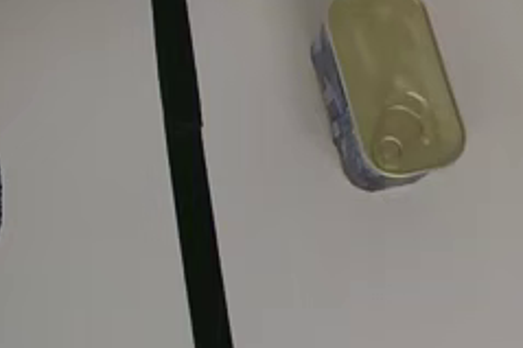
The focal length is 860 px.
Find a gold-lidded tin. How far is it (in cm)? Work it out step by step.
Location: (386, 90)
Endpoints: (324, 104), (443, 66)
Apparent span = sqrt((443 - 324)**2 + (104 - 66)**2) = 125 px
Real span ~ 6.5 cm
Depth = focal length * real span / apparent span = 860 * 6.5 / 125 = 44.7 cm
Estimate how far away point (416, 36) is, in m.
0.444
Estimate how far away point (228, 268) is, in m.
0.424
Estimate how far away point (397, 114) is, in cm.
42.8
